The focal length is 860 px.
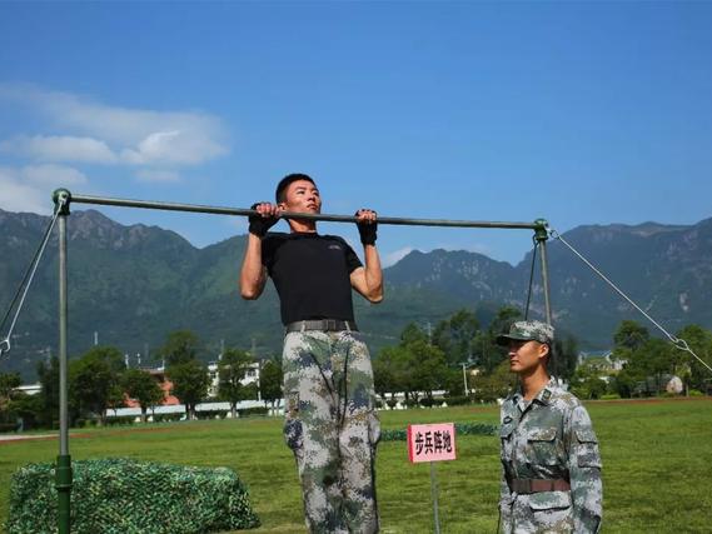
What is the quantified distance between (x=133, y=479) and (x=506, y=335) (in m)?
7.03

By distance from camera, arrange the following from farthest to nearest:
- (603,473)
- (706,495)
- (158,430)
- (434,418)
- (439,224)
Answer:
(158,430) → (434,418) → (603,473) → (706,495) → (439,224)

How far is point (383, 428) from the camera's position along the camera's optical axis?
38.3 meters

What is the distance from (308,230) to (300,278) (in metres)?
0.48

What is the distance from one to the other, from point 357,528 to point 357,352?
855mm

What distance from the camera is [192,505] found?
1071 centimetres

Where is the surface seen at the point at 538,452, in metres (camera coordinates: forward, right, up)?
(4.51, 0.96, -0.97)

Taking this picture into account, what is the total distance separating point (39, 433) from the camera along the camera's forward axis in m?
69.7

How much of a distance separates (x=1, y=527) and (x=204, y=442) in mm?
23983

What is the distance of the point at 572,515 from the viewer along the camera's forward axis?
14.4 ft

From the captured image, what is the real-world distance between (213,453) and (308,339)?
974 inches

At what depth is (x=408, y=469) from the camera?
1848 centimetres

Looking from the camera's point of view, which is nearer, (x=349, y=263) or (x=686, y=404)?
(x=349, y=263)

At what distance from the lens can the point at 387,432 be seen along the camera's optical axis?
98.6 ft

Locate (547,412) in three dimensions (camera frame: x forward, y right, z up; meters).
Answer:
(4.59, 1.02, -0.78)

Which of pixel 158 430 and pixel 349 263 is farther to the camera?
pixel 158 430

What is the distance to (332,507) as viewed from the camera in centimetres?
411

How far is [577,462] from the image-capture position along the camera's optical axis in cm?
437

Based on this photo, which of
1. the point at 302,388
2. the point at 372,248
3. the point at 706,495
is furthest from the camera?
the point at 706,495

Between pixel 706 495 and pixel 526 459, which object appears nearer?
pixel 526 459

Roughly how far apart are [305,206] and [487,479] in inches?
478

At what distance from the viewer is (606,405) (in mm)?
57142

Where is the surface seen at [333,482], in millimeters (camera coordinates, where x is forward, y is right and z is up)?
(4136, -109, -1039)
